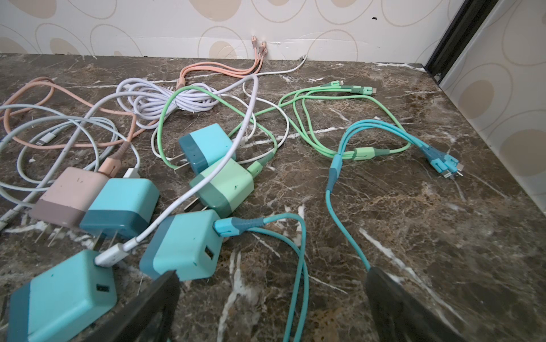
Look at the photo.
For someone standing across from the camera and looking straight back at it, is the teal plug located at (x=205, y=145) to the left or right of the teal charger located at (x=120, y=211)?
left
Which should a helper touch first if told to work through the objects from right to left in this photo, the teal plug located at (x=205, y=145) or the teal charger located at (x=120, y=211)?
the teal plug
